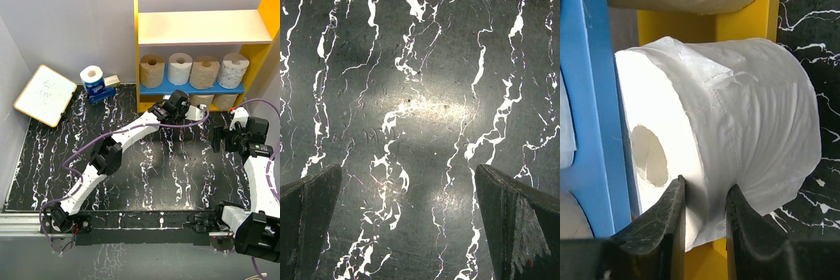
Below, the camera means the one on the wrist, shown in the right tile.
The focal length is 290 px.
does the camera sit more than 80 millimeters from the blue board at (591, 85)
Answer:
yes
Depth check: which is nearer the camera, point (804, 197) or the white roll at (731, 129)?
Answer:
The white roll at (731, 129) sits closer.
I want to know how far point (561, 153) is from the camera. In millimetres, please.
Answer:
Around 192 millimeters.
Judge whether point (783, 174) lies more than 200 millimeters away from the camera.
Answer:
no
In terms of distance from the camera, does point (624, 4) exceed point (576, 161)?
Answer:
no
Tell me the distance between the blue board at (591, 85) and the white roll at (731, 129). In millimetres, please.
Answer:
Close to 74 millimeters.
